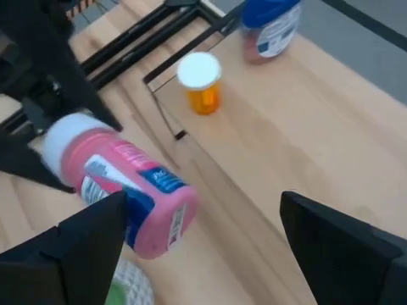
Question: What's the z-distance of the orange bottle @ x=200, y=82 from the camera? Measure in centimeters. Just the number.
Answer: 28.4

